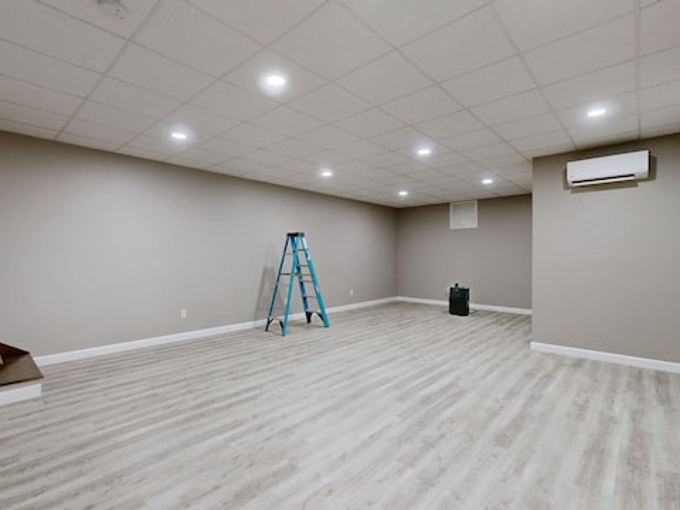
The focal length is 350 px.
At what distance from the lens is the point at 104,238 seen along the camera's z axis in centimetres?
452

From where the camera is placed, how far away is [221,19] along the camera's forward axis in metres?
2.00

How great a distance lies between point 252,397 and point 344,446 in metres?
1.15

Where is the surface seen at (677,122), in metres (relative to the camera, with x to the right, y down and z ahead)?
(3.33, -1.31, 3.46)

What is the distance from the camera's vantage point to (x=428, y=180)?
243 inches

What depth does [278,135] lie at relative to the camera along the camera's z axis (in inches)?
153

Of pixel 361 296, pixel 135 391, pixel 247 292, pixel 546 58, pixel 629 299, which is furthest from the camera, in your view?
pixel 361 296

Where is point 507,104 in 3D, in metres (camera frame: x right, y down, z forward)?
(1.46, -1.31, 3.06)

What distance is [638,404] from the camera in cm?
301

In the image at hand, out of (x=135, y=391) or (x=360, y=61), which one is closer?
(x=360, y=61)

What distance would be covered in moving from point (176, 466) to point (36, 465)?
0.86 meters

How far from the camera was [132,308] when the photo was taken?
15.6ft

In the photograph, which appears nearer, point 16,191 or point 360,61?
point 360,61

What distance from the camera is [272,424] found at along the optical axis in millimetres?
2661

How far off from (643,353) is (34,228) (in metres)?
6.96

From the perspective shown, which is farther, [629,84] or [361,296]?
[361,296]

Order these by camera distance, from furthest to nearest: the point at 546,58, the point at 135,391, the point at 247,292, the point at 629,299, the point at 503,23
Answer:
the point at 247,292, the point at 629,299, the point at 135,391, the point at 546,58, the point at 503,23

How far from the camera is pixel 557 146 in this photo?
422 centimetres

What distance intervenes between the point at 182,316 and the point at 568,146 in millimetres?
5619

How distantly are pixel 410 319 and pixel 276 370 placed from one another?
371 centimetres

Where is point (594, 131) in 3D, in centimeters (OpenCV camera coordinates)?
(267, -130, 370)

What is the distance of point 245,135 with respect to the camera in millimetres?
3891

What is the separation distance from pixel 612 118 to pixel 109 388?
544cm
